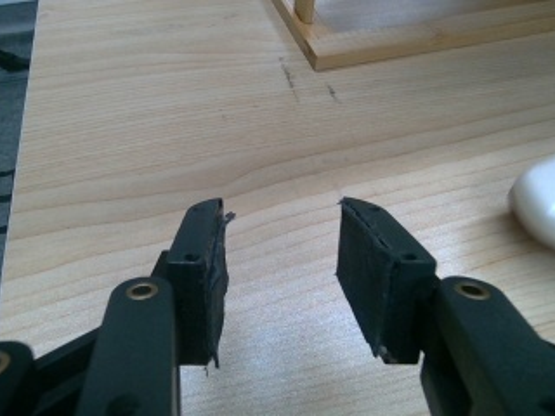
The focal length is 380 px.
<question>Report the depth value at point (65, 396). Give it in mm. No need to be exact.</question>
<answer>58 mm</answer>
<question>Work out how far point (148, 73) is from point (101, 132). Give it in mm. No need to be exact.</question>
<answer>53 mm</answer>
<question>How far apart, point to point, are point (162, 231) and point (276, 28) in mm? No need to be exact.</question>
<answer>169 mm</answer>
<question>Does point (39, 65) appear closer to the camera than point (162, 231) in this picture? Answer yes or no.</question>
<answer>No</answer>
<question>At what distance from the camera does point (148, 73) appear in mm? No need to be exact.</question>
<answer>223 mm</answer>
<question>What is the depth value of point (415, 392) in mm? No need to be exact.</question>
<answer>133 mm</answer>
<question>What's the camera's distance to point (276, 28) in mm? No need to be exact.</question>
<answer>255 mm</answer>
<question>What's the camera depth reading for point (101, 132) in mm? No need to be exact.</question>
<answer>194 mm</answer>
